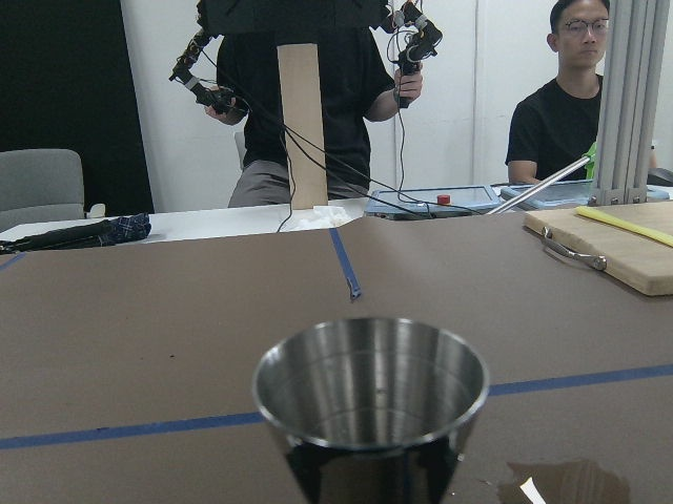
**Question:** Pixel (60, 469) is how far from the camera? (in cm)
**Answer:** Around 24.8 centimetres

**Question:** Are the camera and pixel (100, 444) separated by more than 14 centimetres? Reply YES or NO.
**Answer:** YES

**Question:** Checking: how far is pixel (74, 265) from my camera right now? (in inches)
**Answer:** Around 22.9 inches

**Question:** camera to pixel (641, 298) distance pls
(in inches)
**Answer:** Around 15.6 inches

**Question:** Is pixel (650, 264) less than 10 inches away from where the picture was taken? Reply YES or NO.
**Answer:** NO

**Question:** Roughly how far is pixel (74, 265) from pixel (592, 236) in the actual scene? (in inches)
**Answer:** Around 22.8 inches

